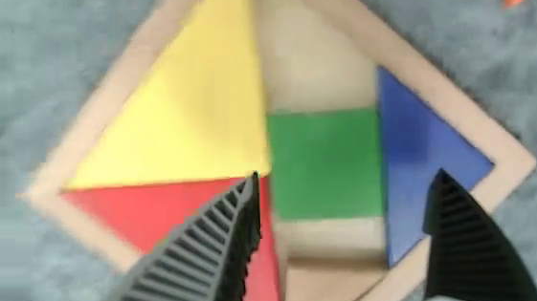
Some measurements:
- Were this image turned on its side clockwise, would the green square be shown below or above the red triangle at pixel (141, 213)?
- Below.
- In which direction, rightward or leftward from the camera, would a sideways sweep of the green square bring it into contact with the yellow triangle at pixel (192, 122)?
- Leftward.
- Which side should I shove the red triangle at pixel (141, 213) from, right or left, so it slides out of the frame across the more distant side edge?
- Left.
